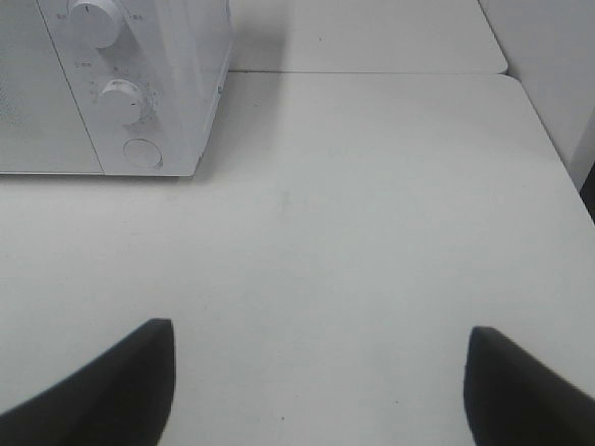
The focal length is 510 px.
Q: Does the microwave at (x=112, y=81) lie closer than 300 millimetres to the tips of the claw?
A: no
